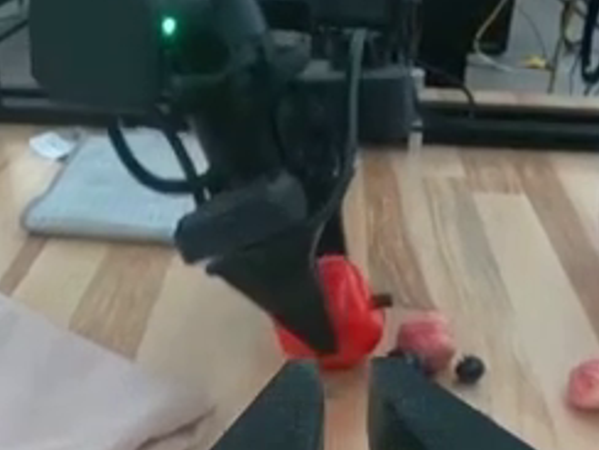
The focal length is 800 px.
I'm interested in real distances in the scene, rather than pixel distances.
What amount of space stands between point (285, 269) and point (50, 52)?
13.4 cm

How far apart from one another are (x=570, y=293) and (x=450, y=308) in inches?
3.27

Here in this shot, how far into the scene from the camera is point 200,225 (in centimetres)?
33.2

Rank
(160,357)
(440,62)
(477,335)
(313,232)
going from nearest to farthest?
1. (313,232)
2. (160,357)
3. (477,335)
4. (440,62)

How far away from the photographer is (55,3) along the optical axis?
29.6cm

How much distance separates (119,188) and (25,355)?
21.6cm

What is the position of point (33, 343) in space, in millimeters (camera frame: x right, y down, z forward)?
(-143, 63, 418)

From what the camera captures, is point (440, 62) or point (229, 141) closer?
point (229, 141)

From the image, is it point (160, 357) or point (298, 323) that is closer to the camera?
point (298, 323)

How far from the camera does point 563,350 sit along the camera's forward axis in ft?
1.48

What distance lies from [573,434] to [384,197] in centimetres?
27.8

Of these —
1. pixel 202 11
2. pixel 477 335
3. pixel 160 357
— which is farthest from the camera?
pixel 477 335

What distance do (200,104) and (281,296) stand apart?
0.10 meters

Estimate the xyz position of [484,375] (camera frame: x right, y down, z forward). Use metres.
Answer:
(0.099, 0.081, 0.429)

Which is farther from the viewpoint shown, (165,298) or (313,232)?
(165,298)

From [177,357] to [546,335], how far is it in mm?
213

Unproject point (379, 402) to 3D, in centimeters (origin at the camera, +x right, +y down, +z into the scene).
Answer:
(1.0, 2.2, 9.7)

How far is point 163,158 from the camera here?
2.173ft

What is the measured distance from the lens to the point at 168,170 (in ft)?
2.10

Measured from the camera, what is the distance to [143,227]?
0.55 m

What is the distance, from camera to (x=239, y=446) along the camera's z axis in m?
0.08

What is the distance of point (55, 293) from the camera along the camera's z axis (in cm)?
48.0

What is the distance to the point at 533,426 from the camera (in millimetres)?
391
